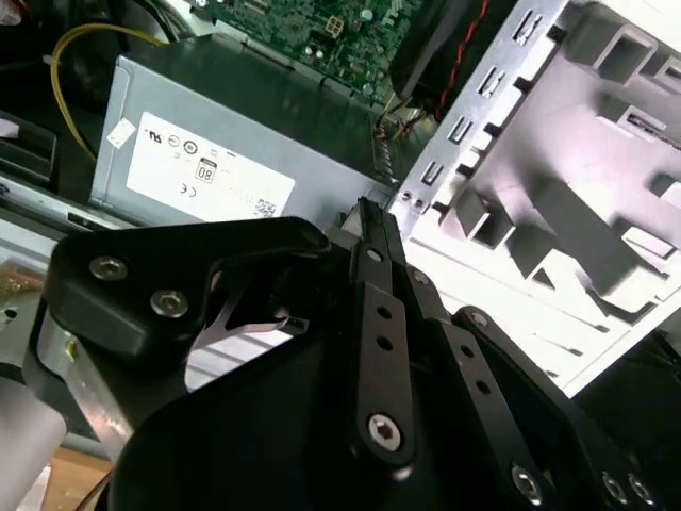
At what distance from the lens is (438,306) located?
0.120 m

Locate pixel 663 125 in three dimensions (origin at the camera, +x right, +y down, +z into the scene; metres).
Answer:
(0.239, -0.094, 0.308)

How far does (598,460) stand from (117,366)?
0.307ft

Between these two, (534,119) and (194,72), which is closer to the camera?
(194,72)

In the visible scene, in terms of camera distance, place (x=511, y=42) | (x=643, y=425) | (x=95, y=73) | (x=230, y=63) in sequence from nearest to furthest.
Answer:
(x=511, y=42) < (x=230, y=63) < (x=95, y=73) < (x=643, y=425)

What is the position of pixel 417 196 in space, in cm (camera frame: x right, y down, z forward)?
(3.7, -2.6, 19.7)

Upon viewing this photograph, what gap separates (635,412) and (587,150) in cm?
180.8

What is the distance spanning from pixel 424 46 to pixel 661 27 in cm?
23.5

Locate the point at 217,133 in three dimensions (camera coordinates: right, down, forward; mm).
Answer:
(-58, -56, 200)

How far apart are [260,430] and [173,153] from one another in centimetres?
17.4

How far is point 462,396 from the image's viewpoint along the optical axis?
0.268 feet

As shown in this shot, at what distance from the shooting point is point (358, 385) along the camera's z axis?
0.236ft

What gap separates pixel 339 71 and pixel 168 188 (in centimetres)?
16.7

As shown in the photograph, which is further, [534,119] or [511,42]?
[534,119]

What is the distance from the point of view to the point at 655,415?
167.8cm

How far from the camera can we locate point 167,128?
200 millimetres

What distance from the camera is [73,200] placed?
0.217 metres

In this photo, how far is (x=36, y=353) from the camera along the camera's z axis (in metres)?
0.084

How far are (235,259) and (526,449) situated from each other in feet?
0.228

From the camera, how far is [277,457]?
63 millimetres

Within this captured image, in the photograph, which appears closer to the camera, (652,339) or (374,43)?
(374,43)

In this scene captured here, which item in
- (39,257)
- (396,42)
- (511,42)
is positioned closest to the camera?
(511,42)

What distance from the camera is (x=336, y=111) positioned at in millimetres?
288
